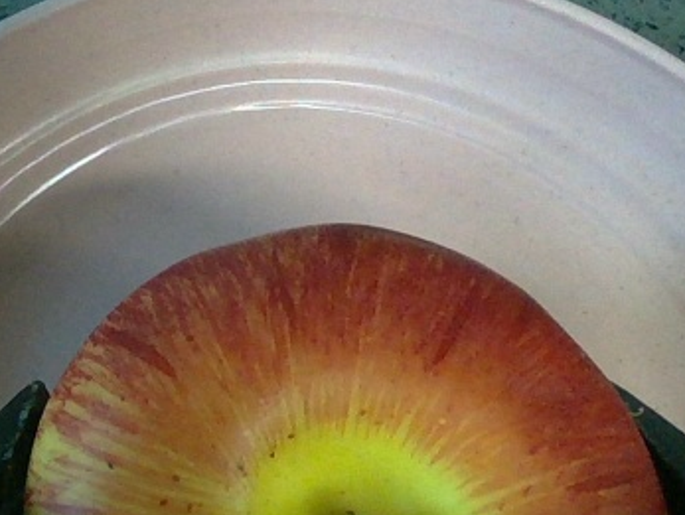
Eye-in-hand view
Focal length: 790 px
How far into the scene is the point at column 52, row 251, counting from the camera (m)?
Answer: 0.140m
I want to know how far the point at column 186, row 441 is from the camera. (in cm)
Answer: 7.2cm
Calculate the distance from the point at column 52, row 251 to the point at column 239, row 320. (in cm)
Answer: 7.7cm
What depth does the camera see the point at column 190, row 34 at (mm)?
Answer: 144mm
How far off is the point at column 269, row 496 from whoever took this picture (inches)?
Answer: 2.9in
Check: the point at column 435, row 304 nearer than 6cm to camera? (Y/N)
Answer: N
